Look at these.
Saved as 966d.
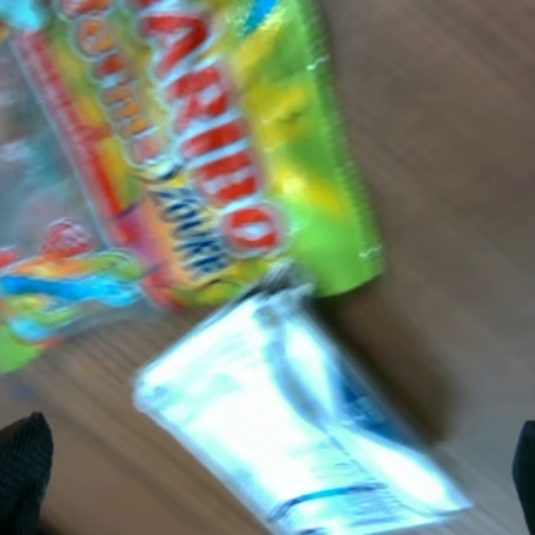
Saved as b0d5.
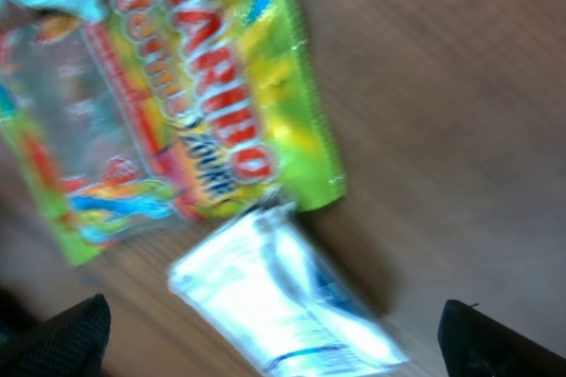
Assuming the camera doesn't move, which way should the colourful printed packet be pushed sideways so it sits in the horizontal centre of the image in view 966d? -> right
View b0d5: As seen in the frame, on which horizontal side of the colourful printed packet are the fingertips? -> right
